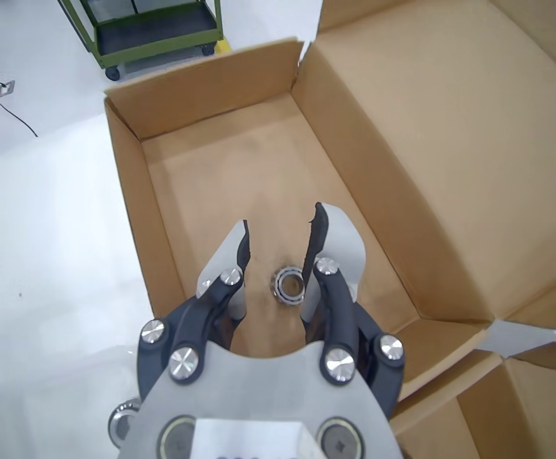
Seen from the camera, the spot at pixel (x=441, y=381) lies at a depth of 120 mm.
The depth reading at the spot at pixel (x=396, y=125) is 171 mm.
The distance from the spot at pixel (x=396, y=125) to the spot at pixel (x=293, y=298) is 172 mm.
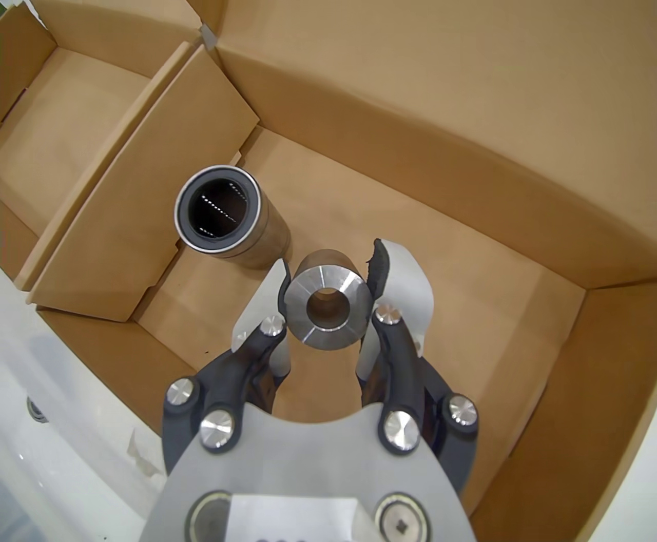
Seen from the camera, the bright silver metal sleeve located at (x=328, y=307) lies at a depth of 112 mm.
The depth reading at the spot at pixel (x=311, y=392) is 170 mm.
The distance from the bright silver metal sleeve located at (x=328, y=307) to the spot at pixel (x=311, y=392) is 93 mm.
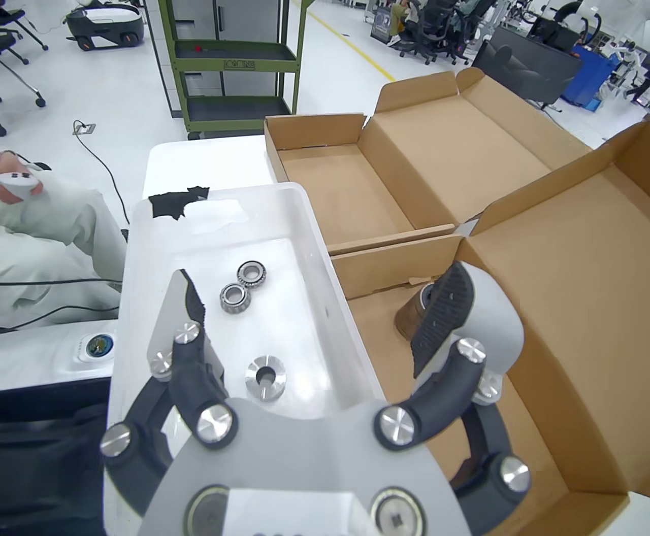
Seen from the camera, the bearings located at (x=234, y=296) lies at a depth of 312 mm.
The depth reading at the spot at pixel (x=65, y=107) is 1528 mm.
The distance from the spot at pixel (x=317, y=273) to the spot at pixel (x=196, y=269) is 175 mm.
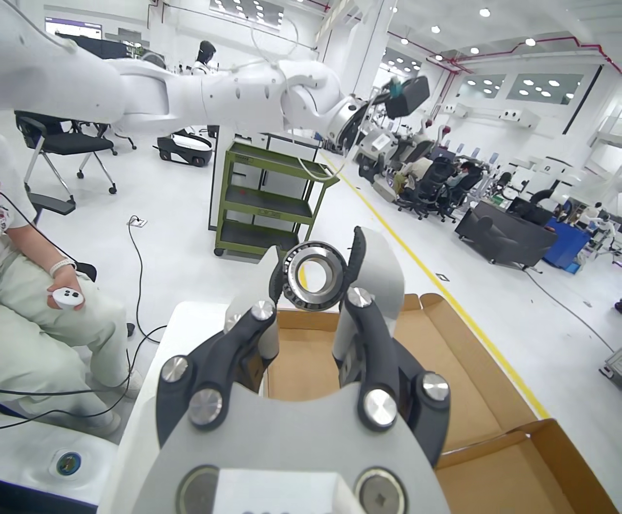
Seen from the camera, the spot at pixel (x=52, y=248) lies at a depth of 658 mm.
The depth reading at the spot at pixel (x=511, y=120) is 4255 mm.
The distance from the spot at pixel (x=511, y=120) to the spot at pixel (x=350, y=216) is 4427 mm.
